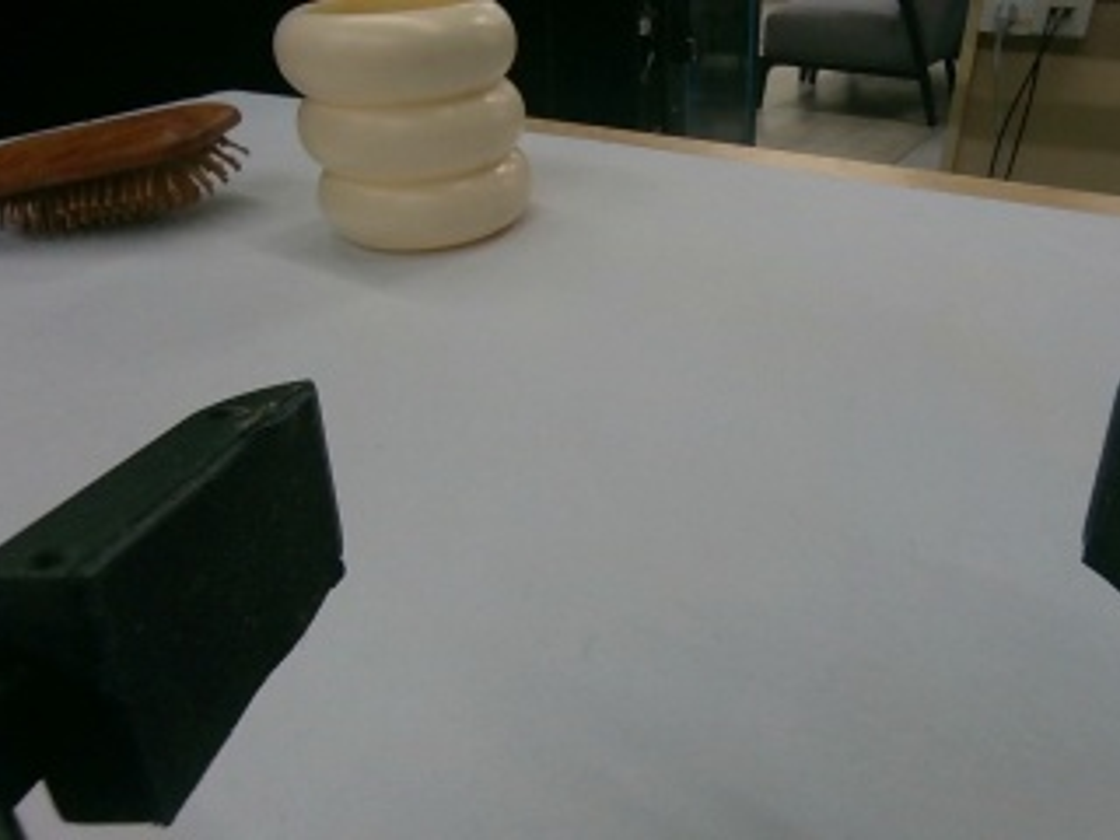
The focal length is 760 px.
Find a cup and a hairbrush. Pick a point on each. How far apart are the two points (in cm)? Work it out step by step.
Cup: pixel (404, 120), depth ≈ 32.0 cm
Hairbrush: pixel (103, 166), depth ≈ 36.0 cm
Difference across the image ≈ 15.7 cm
Depth difference = 36.0 - 32.0 = 4.0 cm
Straight-line distance = √(difference across the image² + depth difference²) = √(15.7² + 4.0²) = 16.2 cm
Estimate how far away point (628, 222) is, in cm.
38.2
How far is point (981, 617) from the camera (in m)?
0.170
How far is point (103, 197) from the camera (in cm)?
37.3
